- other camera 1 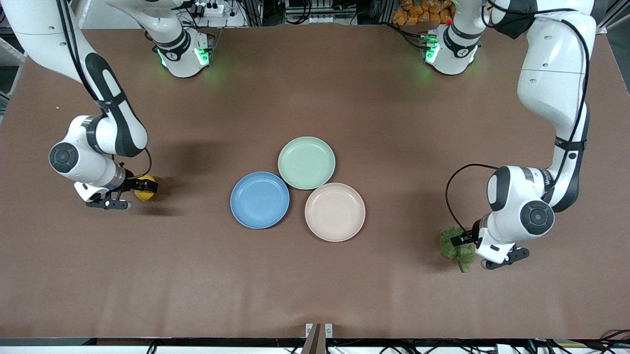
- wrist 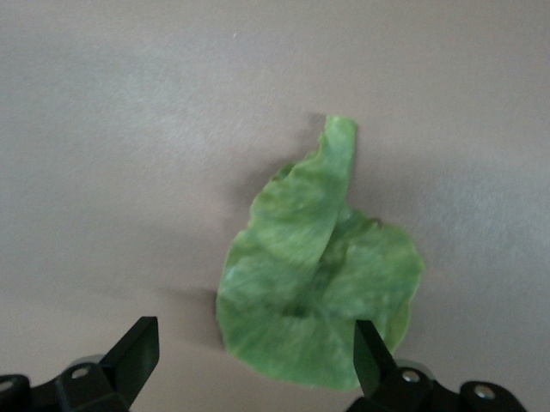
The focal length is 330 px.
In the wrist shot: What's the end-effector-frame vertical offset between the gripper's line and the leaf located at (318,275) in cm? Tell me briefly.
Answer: 2.6 centimeters up relative to the gripper axis.
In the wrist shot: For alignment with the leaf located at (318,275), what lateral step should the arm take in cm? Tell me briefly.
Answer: Something like 3.2 centimeters right.
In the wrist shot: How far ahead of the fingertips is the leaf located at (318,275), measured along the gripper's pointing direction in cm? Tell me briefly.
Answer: 1.7 centimeters in the pointing direction.
